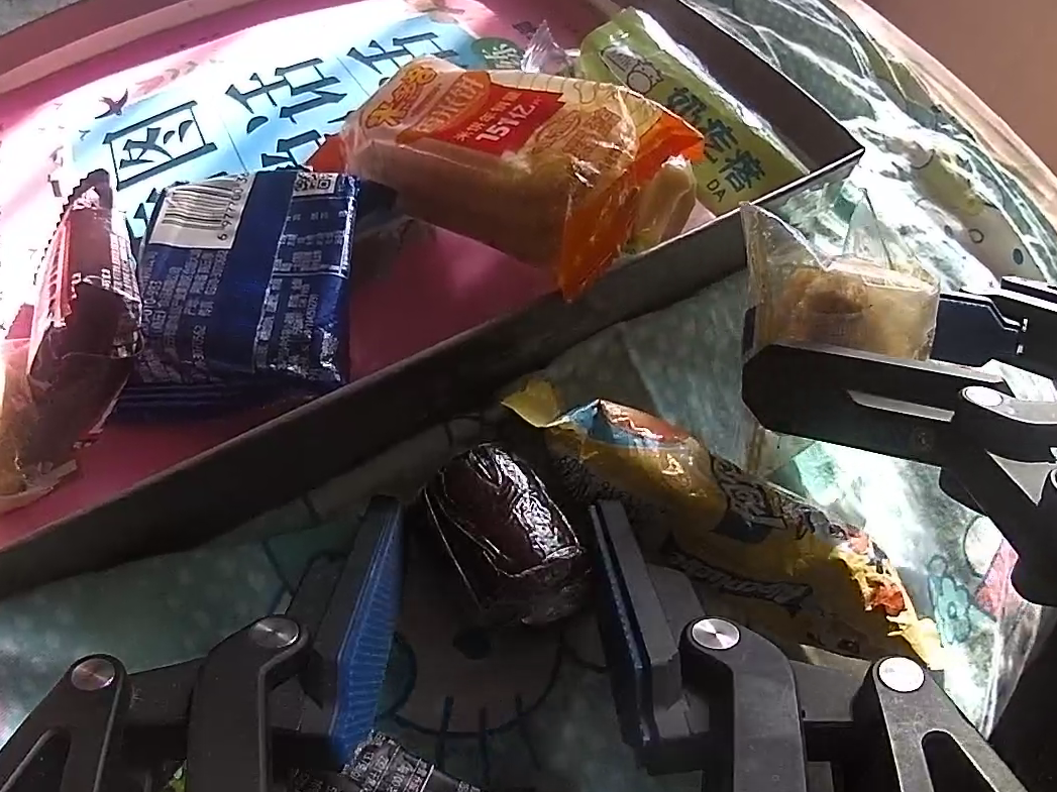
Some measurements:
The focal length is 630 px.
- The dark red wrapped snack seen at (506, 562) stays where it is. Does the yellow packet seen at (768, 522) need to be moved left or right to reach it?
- left
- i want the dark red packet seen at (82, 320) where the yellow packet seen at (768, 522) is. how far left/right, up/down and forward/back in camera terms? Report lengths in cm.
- 13.1 cm to the right, 4.0 cm down and 1.5 cm forward
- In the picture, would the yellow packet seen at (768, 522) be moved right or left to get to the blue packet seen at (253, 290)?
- left
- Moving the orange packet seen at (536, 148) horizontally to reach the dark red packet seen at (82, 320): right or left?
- left
